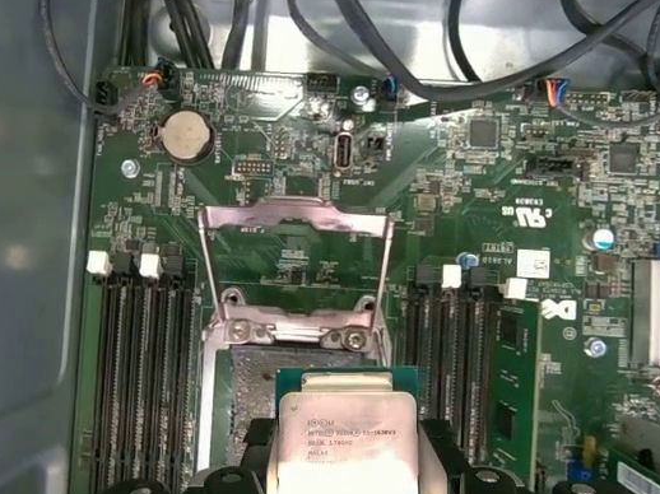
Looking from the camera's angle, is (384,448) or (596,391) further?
(596,391)

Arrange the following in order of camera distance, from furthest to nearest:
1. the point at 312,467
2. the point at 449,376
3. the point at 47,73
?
the point at 449,376 → the point at 47,73 → the point at 312,467

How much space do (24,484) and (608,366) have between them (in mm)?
228

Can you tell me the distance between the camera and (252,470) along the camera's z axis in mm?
119

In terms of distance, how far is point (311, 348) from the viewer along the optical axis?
0.661 ft

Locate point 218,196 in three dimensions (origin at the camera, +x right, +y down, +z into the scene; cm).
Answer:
(-4.6, -2.1, 20.9)

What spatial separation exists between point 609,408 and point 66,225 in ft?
0.753

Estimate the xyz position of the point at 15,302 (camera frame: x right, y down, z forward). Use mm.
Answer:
(-106, 19, 167)

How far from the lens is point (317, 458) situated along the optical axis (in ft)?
0.507

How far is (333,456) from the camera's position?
15.5cm

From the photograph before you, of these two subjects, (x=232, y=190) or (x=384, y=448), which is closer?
(x=384, y=448)

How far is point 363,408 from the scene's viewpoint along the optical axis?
0.158 m

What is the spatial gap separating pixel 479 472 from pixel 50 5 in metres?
0.200

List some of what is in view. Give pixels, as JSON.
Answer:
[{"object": "cpu cover", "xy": [296, 209]}]

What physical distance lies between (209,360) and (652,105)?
21.2cm

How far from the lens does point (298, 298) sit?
207mm

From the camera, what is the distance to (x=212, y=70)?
212 millimetres

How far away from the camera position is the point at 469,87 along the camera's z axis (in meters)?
0.203
